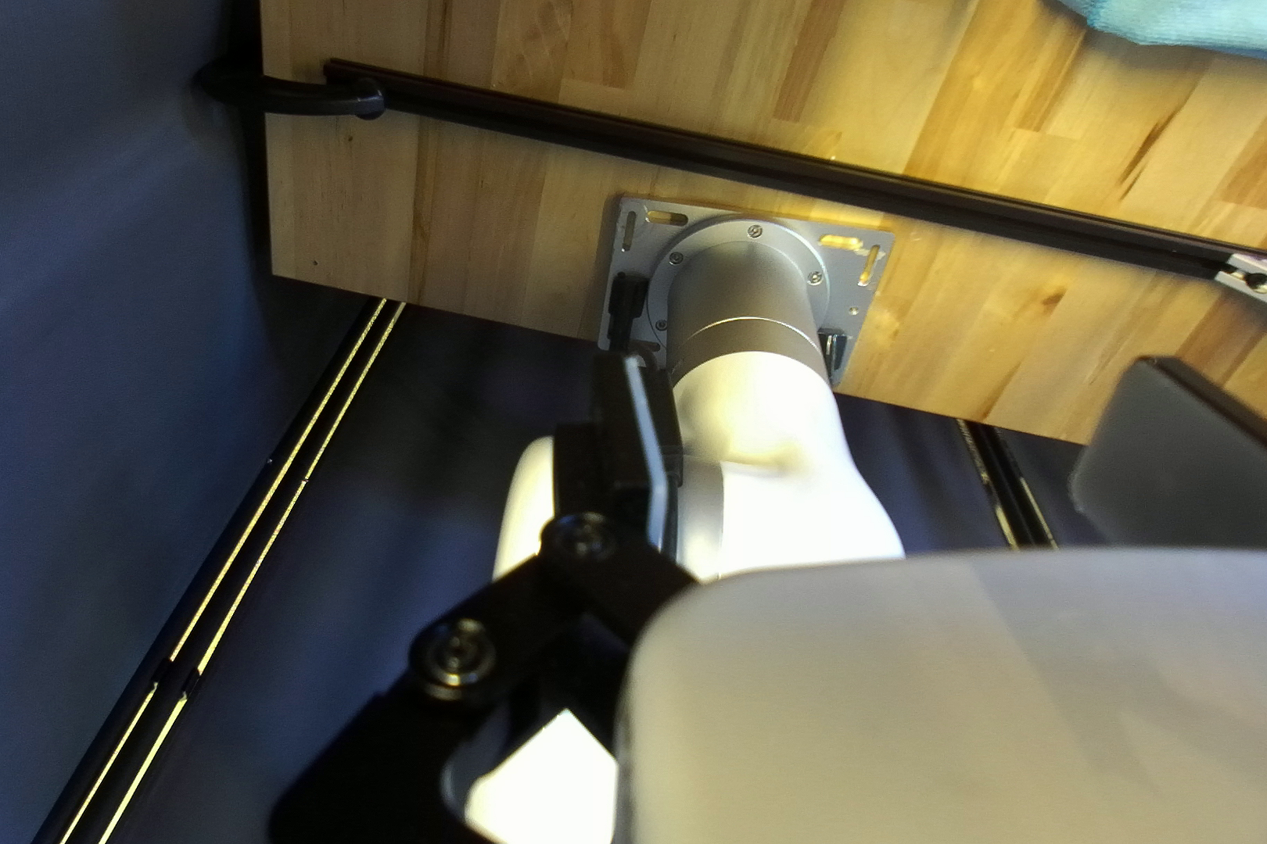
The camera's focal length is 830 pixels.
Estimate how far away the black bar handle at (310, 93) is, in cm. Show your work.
Physical size ~ 11.9 cm
Edges: (194, 78), (384, 104)
Size in the image = sqrt((384 - 194)**2 + (104 - 78)**2) = 192 px
Depth = focal length * physical size / size in the image = 830 * 11.9 / 192 = 51.4 cm
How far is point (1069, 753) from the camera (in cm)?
6.2
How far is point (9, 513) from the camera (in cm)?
43.4
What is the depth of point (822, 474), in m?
0.359
